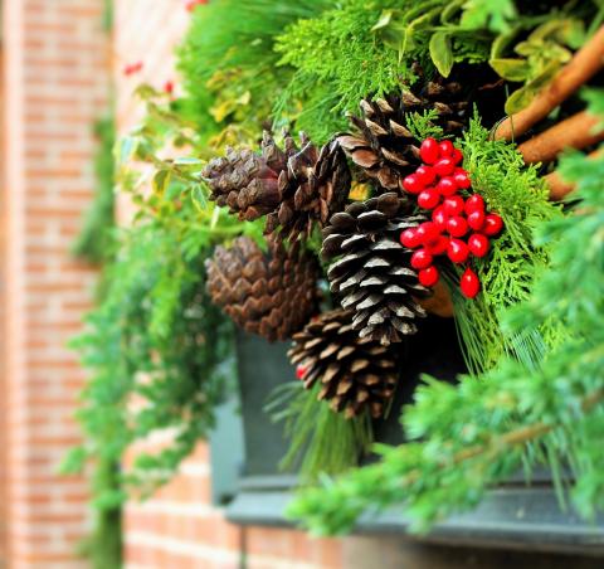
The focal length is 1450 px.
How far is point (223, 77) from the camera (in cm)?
103.7
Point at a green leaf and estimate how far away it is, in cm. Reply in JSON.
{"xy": [530, 90], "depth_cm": 77.7}
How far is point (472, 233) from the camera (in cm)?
81.8
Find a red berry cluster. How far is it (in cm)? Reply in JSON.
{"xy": [447, 215], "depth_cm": 81.3}
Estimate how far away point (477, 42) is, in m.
0.82
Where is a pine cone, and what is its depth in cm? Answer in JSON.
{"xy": [375, 267], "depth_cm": 82.3}
